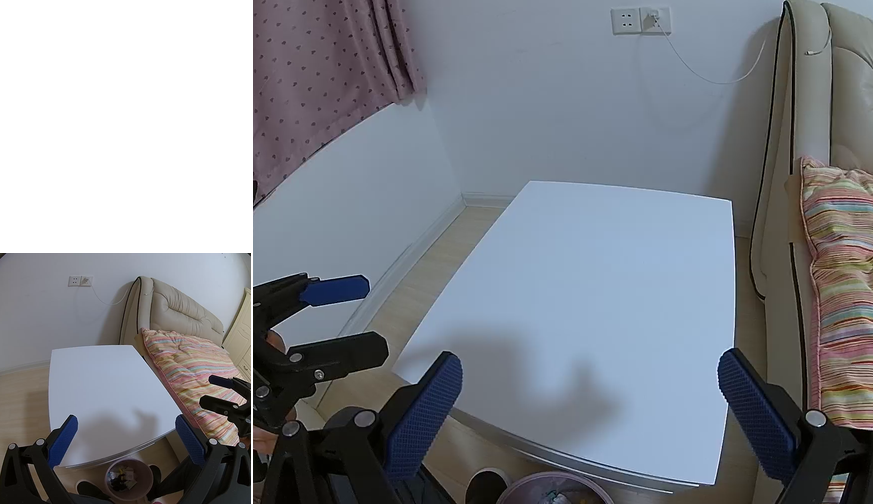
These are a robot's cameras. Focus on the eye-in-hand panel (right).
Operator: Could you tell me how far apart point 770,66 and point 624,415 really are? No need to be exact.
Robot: approximately 93 cm
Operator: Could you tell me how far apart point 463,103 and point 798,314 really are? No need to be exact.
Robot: approximately 128 cm
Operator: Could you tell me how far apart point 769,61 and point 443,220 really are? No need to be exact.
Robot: approximately 143 cm
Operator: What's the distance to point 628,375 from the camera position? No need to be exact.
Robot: approximately 26 cm
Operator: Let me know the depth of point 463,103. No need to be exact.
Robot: approximately 110 cm
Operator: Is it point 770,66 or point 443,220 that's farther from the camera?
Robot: point 443,220
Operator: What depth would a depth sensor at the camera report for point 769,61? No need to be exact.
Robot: approximately 60 cm
